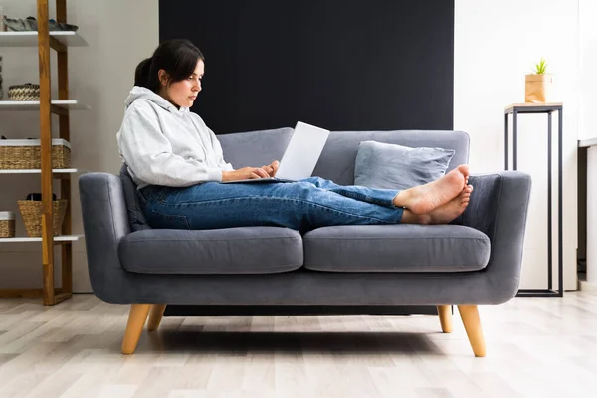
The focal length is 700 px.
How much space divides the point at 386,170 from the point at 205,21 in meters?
1.20

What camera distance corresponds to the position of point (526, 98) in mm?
4035

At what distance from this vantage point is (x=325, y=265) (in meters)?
2.30

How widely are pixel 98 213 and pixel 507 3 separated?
2985mm

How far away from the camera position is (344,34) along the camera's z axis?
342cm

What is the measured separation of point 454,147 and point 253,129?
3.20 ft

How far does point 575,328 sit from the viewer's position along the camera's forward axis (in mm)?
2900

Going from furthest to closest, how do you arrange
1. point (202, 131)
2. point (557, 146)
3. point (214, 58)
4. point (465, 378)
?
point (557, 146) → point (214, 58) → point (202, 131) → point (465, 378)

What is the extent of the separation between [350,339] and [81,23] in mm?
2695

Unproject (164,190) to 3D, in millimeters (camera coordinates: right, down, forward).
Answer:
(-475, -30, 2502)

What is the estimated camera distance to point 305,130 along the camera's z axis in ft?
9.52

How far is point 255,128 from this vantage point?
134 inches

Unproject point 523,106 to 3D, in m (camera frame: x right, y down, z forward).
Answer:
(1.27, -0.52, 3.96)

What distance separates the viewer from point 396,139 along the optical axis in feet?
10.0

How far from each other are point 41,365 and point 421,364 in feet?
3.89

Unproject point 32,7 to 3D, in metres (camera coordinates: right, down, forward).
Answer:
(-1.60, -1.15, 4.24)

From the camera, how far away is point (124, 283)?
7.70 feet

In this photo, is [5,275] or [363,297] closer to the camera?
[363,297]

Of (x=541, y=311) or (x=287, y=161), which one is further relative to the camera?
(x=541, y=311)

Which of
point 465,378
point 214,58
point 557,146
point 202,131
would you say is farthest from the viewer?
point 557,146

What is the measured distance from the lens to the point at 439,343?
2.58 metres

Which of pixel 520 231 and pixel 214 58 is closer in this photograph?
pixel 520 231

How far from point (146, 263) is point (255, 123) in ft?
4.12
